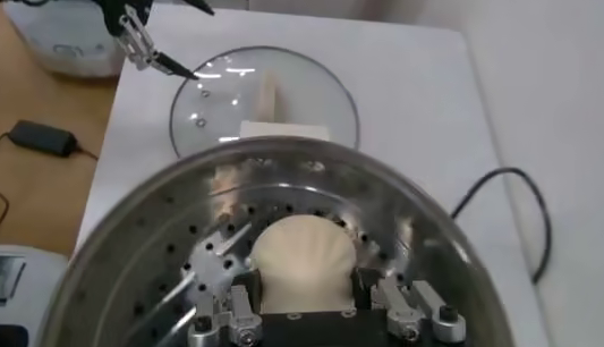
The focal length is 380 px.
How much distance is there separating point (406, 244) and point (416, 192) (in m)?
0.047

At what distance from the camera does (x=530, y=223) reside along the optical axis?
19.22 inches

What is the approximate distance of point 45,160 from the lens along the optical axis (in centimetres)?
129.1

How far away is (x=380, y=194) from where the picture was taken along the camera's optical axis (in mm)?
291

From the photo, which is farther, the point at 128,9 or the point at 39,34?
the point at 39,34

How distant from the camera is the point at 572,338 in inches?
16.24

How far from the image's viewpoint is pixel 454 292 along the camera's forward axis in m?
0.261

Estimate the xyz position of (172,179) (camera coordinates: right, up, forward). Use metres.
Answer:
(-0.093, -0.005, 0.266)

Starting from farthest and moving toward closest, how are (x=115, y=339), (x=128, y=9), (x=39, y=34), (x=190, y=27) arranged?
(x=39, y=34) → (x=190, y=27) → (x=128, y=9) → (x=115, y=339)

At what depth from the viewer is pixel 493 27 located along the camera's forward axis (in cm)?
59.7

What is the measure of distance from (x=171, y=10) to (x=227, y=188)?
47.1cm

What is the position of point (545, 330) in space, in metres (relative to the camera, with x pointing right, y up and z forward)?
(0.286, -0.185, 0.440)

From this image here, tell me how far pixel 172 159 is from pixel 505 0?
0.536 meters

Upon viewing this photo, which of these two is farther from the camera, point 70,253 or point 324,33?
point 70,253

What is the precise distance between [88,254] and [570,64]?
52.5 centimetres

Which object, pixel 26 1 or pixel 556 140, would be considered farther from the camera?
pixel 26 1

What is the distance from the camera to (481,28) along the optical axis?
63.1cm

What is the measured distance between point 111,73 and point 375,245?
146.3 centimetres

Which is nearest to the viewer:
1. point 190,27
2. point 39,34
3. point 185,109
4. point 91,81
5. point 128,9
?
point 128,9

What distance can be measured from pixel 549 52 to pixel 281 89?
1.159 ft

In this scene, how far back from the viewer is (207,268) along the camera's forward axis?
0.979 ft

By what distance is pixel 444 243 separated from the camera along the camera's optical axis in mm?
263

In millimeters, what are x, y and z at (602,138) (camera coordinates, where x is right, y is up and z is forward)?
(310, 35, 398)
